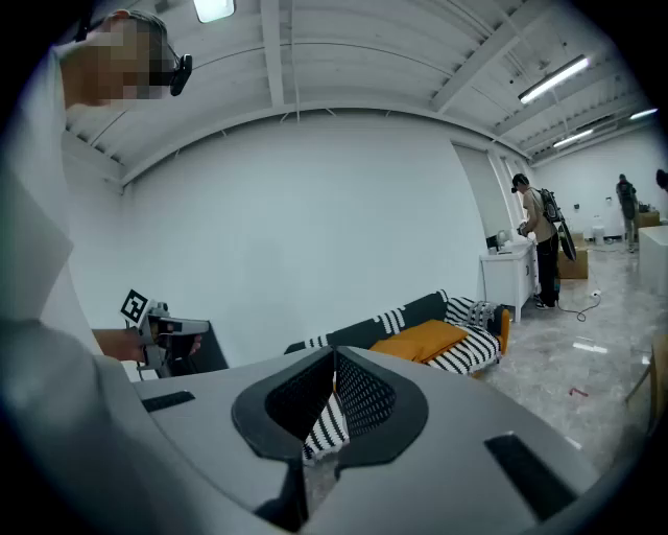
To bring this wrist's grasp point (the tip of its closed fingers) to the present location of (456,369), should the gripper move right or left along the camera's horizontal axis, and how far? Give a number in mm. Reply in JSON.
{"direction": "right", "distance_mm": 706}

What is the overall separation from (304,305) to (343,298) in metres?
0.309

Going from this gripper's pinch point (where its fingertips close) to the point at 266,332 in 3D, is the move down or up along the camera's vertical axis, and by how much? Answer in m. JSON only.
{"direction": "down", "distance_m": 0.439}

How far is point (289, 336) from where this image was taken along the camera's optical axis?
1.133 m

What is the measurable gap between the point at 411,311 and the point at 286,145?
1.786 m

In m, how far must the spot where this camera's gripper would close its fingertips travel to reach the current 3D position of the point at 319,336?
1.147

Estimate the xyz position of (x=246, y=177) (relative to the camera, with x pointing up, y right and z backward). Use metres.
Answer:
(0.750, -0.744, -1.076)

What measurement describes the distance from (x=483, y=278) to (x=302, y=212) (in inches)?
83.36

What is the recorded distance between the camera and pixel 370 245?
4.084 ft

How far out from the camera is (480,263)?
1.475m

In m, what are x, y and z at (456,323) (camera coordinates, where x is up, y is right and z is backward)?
(-0.465, 1.011, -1.119)

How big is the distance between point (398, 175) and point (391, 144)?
0.363 meters

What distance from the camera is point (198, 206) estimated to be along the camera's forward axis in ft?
3.303

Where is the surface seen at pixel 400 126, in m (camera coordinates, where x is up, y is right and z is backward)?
(1.558, 0.684, -1.314)

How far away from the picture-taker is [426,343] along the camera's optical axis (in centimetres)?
88.5

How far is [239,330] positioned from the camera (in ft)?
3.504

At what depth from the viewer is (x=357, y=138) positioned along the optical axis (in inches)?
48.44

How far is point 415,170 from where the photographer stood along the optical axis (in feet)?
4.363

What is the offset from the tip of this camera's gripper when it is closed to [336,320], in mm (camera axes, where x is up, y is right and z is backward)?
(-349, -3, -1090)

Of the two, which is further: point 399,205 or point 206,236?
point 399,205

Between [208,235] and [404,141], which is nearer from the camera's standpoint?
[208,235]

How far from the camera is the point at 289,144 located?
113.0 centimetres

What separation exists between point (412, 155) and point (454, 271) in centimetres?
127.0

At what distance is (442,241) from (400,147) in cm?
103.9

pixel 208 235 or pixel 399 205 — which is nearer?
pixel 208 235
